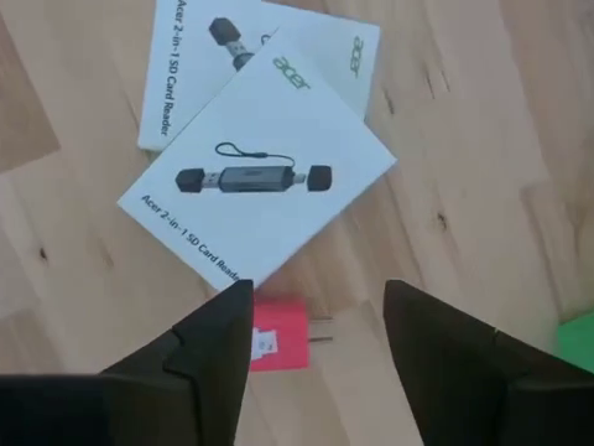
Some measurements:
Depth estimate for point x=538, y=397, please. Roughly 5.3 cm
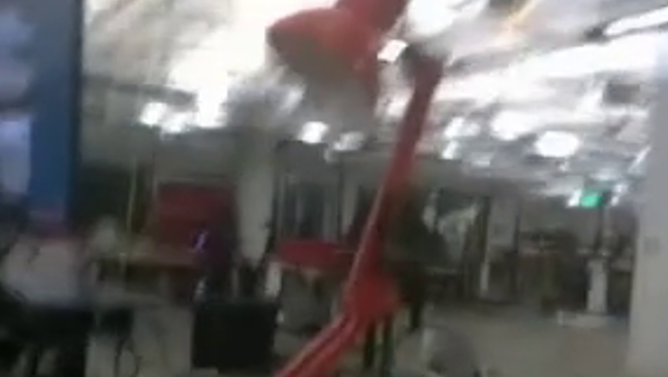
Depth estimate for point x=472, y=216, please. Roughly 438.1 cm
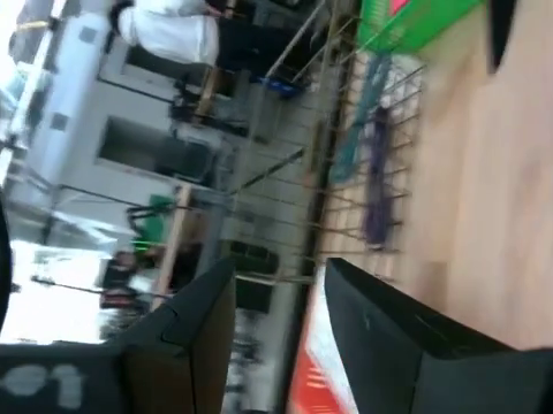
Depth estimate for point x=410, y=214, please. Roughly 36.7 cm
